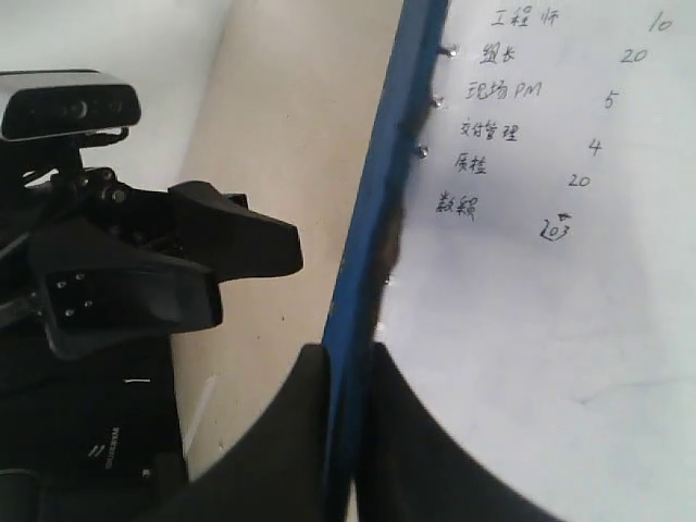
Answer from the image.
**Question:** How far is point [274, 102] from where the picture was taken, in cm? Tell me briefly.
**Answer:** Roughly 55.2 centimetres.

**Question:** I'm trying to figure out if point [321, 133] or point [241, 315] is closer to the camera. Which? Tell me briefly.
**Answer:** Closer: point [321, 133]

**Question:** Please identify which of point [351, 150] and point [273, 429] is nearest the camera. Answer in a sentence.
**Answer:** Point [273, 429] is in front.

**Question:** I'm trying to tell which is farther from the camera, point [578, 367] or point [204, 468]. Answer in a sentence.
**Answer:** Point [204, 468] sits farther back.

**Question:** Distance from point [274, 102] to point [241, 315], in cm? Tell me briefly.
**Answer:** 21.9 centimetres

**Question:** How far is point [578, 367] to point [273, 429], in cm? Tell me briefly.
**Answer:** Around 14.5 centimetres, point to point.

